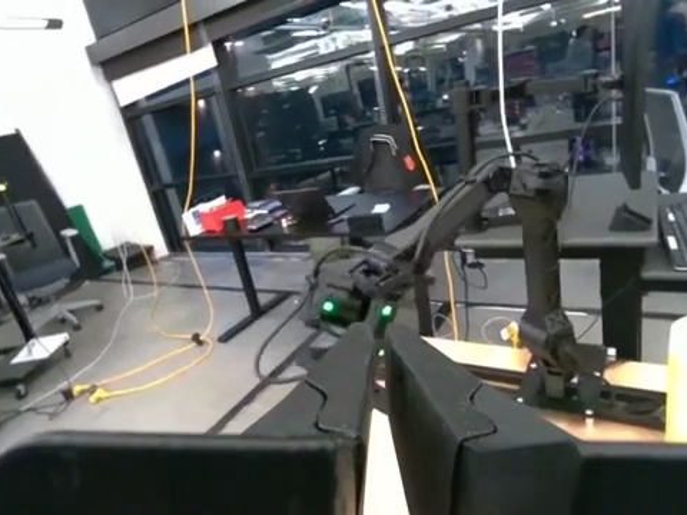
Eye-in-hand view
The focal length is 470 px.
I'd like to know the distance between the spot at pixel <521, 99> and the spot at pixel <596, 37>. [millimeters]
2491
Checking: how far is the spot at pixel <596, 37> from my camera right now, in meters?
3.127
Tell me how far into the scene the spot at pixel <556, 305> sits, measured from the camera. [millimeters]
739
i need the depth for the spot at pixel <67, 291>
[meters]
4.793
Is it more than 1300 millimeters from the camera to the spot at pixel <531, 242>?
No.
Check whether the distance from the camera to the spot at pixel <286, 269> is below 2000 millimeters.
No.
